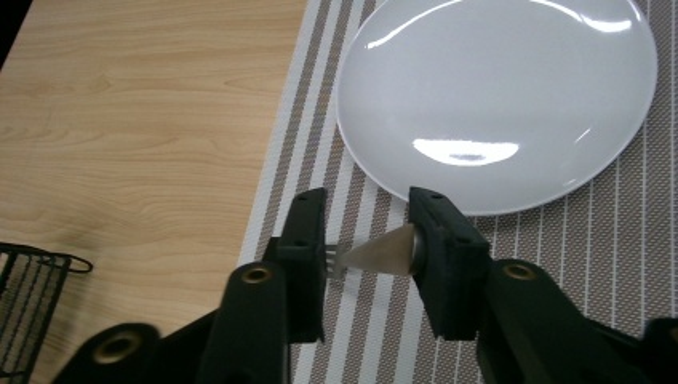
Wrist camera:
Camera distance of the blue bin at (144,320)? I'd need a view that shows the blue bin, and this one doesn't.
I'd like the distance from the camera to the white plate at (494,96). Roughly 24.7 cm.
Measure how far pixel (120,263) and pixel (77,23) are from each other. Roughly 36.3 cm.
